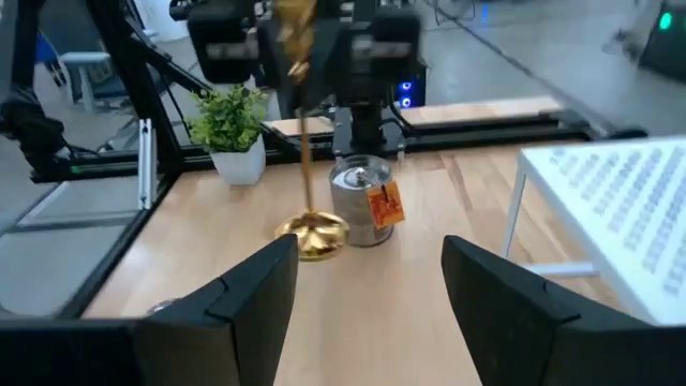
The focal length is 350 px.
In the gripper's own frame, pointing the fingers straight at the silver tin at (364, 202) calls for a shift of 1.4cm right and 9.4cm down.
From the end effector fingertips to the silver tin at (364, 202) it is 28.6cm.
